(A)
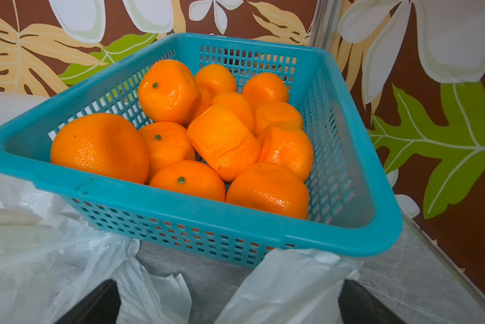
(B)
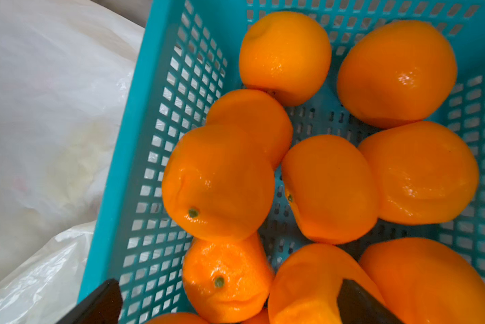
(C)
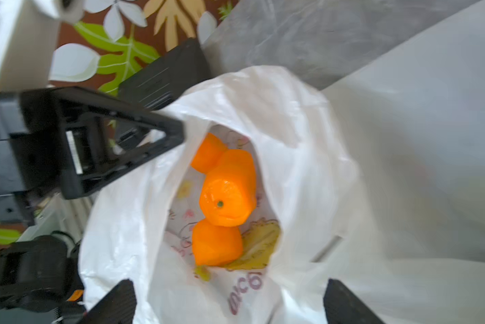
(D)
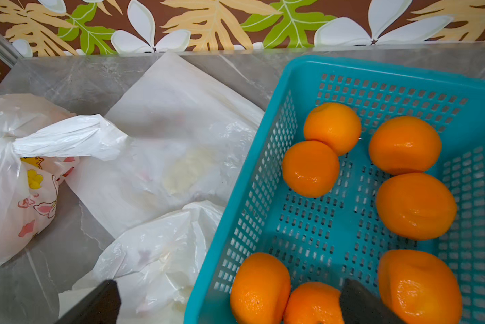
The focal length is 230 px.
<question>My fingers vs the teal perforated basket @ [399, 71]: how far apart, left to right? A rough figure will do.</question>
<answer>It comes to 8 inches to the right.</answer>
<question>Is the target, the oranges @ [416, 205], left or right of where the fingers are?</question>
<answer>right</answer>
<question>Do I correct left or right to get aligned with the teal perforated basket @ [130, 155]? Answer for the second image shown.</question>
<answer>The answer is left.</answer>
